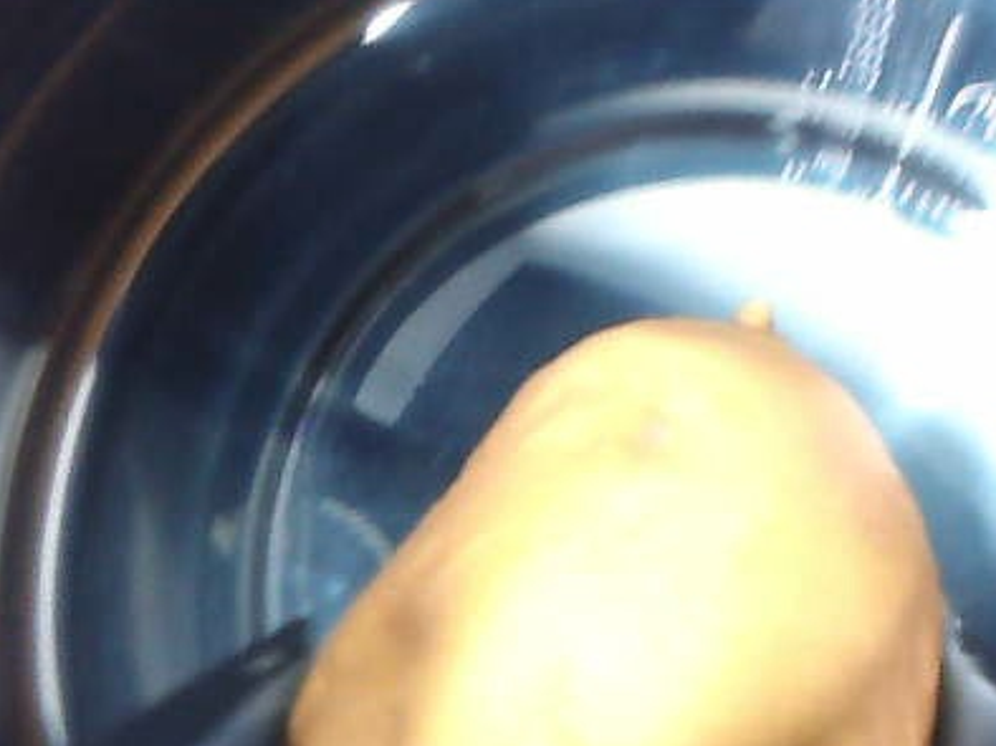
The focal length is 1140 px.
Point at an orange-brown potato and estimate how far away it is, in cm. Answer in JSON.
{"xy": [625, 704], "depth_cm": 9.4}
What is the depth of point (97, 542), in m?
0.161
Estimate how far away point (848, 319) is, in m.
0.174
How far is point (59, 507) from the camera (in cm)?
15.8
